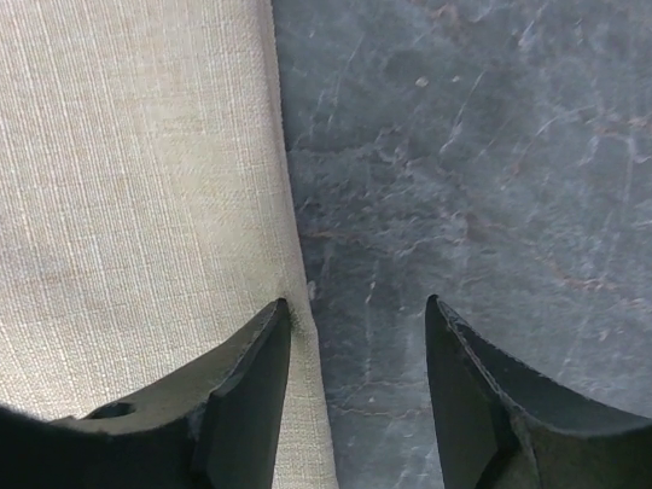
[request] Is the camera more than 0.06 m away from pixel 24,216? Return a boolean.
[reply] True
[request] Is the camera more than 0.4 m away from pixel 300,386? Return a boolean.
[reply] False
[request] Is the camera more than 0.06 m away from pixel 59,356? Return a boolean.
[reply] True
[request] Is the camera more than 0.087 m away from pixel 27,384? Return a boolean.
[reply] True
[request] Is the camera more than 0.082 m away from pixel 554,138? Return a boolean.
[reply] True
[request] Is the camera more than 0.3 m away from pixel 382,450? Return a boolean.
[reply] False
